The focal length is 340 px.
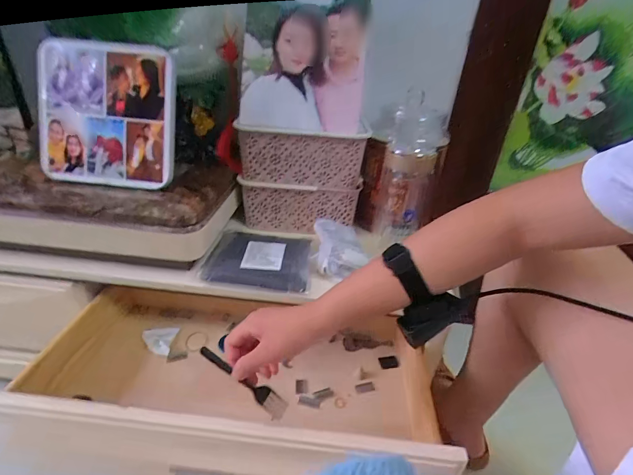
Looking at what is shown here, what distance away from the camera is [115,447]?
377 millimetres

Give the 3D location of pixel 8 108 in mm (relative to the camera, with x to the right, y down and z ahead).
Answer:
(-499, -209, 552)

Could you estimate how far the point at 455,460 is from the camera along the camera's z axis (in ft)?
1.15

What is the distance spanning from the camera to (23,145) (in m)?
0.60

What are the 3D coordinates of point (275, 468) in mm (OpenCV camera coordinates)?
(-44, 252, 371)

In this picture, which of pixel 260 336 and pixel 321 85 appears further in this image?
pixel 321 85

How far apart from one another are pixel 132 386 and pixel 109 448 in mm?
153

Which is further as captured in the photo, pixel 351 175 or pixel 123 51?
pixel 351 175

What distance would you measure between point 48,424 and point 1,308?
336mm

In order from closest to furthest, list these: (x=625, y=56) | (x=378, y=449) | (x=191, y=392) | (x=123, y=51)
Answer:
(x=378, y=449) → (x=123, y=51) → (x=191, y=392) → (x=625, y=56)

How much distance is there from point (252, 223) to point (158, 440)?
38.9cm

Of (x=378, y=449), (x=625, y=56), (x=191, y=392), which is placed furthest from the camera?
(x=625, y=56)

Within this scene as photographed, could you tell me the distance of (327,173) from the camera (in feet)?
1.97

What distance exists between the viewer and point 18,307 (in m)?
0.57

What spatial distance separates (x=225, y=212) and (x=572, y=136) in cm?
73.8

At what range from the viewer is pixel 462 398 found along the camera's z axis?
0.61 meters

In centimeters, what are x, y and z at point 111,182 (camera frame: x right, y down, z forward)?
(-30.9, -8.3, 51.4)

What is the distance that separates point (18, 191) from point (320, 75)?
0.48m

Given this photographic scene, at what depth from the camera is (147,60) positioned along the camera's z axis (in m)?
0.47

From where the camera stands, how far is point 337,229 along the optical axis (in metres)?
0.57

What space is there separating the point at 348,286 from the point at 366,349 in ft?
0.97

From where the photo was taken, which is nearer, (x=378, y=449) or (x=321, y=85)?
(x=378, y=449)

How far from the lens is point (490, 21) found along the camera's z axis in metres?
0.61
